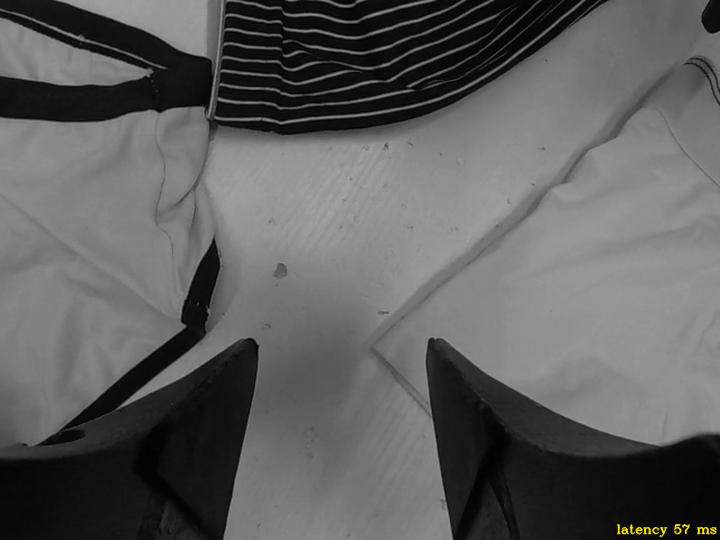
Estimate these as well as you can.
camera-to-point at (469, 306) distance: 197 millimeters
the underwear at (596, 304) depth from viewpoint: 206 millimeters
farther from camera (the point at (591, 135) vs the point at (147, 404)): the point at (591, 135)
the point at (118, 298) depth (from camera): 172 millimeters
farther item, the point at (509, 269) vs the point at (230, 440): the point at (509, 269)
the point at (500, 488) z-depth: 74 millimeters
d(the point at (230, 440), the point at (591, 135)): 202 millimeters
